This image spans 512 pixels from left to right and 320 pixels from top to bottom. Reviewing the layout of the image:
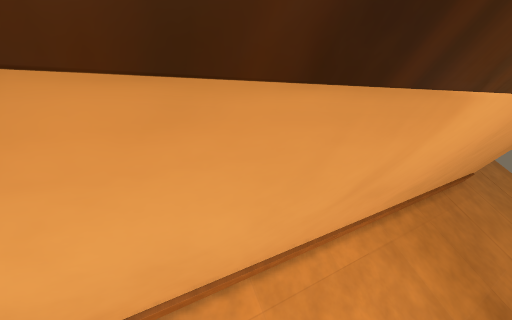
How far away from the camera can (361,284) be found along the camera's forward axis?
1.075 meters

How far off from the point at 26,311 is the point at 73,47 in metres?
0.501

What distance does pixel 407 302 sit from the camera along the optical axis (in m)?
1.087

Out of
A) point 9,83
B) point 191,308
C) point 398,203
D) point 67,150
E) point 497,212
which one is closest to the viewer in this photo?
point 9,83

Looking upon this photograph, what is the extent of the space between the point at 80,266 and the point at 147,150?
9.28 inches

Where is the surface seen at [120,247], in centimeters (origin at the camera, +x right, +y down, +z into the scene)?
(-18.8, 12.1, 31.2)

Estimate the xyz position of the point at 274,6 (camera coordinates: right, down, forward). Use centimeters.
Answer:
(0.4, -3.6, 5.3)

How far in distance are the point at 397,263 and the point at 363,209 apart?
1.749 feet

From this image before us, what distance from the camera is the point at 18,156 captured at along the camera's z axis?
154mm

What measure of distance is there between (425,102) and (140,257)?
53.4 cm

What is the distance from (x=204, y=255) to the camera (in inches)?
19.91

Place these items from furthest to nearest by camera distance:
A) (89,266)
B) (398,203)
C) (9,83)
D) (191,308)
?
(398,203), (191,308), (89,266), (9,83)

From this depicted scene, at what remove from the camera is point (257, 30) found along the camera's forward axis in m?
0.056

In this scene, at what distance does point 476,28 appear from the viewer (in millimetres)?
97

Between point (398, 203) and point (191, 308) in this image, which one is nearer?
point (191, 308)

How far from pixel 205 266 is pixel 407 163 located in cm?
63.4

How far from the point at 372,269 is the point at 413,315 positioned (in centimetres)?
24.1

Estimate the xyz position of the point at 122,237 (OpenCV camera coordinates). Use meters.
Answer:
(-0.174, 0.101, 0.294)

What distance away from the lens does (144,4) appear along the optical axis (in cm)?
4.3

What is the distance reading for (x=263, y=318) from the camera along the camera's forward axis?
0.859 metres

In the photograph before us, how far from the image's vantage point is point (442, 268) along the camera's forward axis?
1295mm

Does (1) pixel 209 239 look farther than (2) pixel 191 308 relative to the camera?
No

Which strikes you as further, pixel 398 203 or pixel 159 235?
pixel 398 203
